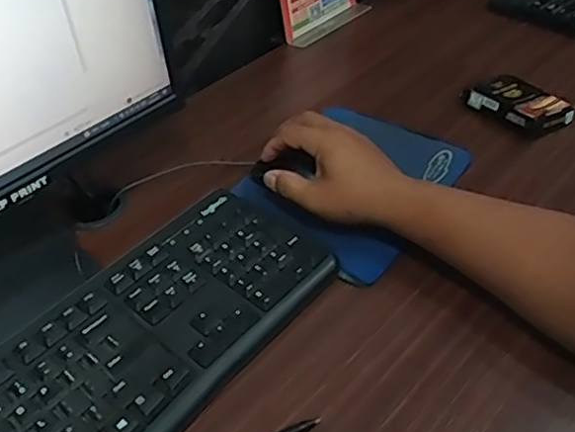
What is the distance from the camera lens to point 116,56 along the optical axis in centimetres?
51.6

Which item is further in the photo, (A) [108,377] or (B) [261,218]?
(B) [261,218]

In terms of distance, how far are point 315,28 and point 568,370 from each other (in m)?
0.56

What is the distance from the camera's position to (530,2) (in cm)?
84.3

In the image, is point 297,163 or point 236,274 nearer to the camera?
point 236,274

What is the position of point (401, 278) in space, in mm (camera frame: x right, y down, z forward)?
(96, 52, 519)

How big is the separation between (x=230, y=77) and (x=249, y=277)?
35.0cm

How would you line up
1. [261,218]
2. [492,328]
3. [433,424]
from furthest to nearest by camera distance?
[261,218] → [492,328] → [433,424]

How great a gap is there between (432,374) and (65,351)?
267mm

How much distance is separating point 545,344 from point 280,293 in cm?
20.0

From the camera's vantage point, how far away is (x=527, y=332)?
462mm

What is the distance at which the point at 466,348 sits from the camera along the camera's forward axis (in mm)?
458

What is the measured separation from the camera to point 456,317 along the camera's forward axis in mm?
481

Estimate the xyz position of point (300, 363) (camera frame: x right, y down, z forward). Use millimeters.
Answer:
(10, 109, 457)

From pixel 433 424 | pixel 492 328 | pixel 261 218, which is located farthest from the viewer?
pixel 261 218

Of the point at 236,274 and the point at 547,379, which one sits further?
the point at 236,274

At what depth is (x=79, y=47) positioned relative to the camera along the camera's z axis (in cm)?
48.8

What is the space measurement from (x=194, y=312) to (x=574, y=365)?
280 millimetres

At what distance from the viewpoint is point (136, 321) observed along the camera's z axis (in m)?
0.47

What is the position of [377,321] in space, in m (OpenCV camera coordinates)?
(0.071, 0.083, 0.484)

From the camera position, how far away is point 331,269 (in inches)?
19.86

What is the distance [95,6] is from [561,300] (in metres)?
0.41

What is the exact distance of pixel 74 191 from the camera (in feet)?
1.94
